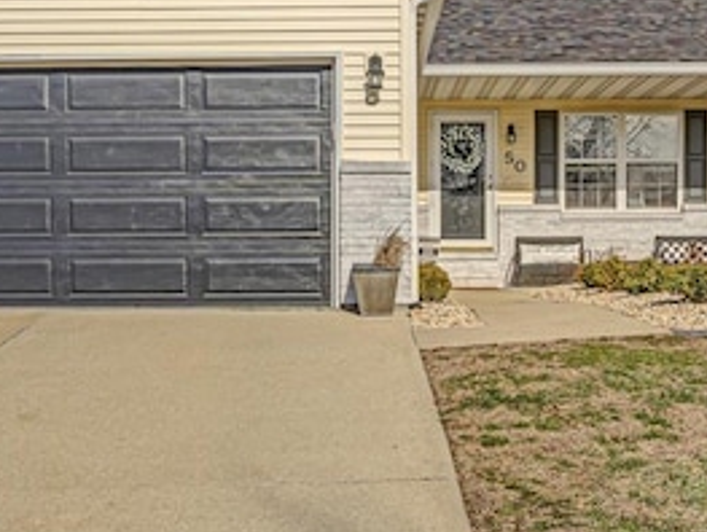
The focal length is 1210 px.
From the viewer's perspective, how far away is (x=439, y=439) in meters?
6.73

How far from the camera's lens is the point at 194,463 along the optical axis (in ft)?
20.9

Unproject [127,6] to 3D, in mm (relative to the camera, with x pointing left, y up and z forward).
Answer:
(2038, 2338, 10762)

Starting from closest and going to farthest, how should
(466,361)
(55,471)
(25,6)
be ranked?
(55,471) → (466,361) → (25,6)

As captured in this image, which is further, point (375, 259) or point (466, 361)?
point (375, 259)

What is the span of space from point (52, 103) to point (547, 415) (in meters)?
5.85

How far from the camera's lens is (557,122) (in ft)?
54.1

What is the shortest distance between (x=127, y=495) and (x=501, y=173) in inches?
443

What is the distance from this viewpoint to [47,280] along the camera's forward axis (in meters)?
10.9

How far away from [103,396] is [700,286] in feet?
18.7

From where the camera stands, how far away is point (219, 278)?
10891mm

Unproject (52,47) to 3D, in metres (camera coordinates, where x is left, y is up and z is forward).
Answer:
(2.71, 1.97, 10.80)

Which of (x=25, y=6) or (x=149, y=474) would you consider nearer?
(x=149, y=474)

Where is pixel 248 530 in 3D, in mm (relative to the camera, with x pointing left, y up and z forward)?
(448, -1125, 5363)

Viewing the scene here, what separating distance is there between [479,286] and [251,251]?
605 centimetres

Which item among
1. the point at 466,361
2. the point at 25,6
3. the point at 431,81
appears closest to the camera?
the point at 466,361

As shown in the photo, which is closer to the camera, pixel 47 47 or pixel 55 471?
pixel 55 471

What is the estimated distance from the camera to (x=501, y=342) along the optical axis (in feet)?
31.1

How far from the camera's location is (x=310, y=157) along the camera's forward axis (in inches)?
426

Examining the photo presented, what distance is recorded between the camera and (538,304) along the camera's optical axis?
12315 millimetres

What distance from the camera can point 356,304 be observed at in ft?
35.7

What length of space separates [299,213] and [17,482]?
512 cm

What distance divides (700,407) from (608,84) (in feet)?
30.4
